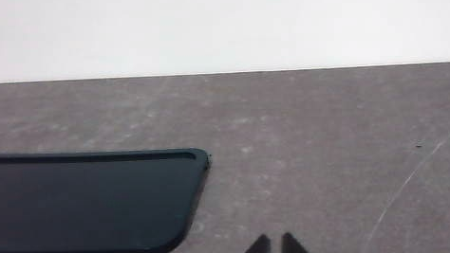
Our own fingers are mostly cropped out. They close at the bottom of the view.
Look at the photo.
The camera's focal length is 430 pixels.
Need depth of the black tray seen at (76, 204) from the camera.
[A] 12.0 cm
[B] 21.8 cm
[C] 6.7 cm
[D] 39.4 cm
-> D
Q: lateral offset of the black tray seen at (76, 204) from the end effector's fingertips.
[A] 18.1 cm to the right
[B] 18.1 cm to the left
-> B
